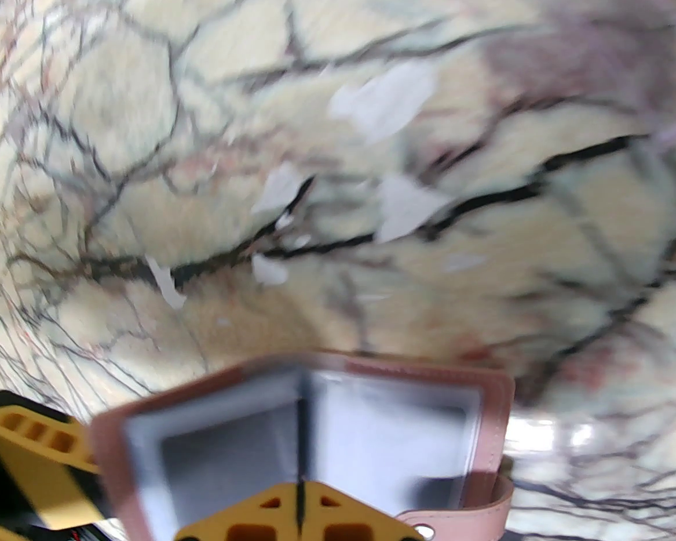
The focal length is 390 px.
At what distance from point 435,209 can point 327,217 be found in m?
0.04

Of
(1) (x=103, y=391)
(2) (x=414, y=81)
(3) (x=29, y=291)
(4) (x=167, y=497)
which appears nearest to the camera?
(4) (x=167, y=497)

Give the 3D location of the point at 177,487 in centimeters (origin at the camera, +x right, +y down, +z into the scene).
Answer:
(-4.6, 6.4, 9.4)

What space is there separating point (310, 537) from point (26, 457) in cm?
10.2

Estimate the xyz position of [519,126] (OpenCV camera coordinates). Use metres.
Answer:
(0.056, -0.044, 0.103)

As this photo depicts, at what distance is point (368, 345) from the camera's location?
0.431 ft

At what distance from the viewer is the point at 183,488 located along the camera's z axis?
95 mm

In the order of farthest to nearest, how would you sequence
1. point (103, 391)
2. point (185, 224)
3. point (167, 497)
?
point (103, 391)
point (185, 224)
point (167, 497)

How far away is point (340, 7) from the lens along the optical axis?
118 millimetres

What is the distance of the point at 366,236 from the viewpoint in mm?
127

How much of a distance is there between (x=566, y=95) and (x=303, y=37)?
0.312 feet

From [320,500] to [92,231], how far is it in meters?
0.19

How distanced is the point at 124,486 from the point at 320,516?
62 millimetres

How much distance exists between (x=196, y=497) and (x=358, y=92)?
0.14 meters

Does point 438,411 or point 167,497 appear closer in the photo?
point 167,497

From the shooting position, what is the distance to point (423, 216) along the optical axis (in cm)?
11.9

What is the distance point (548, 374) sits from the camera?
4.24 inches

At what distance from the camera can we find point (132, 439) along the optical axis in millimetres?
86

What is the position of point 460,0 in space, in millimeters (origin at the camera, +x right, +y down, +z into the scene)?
(44, -91, 102)

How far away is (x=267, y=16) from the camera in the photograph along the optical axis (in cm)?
13.0

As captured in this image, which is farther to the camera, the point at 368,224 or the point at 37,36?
the point at 37,36

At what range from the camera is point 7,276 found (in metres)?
0.26
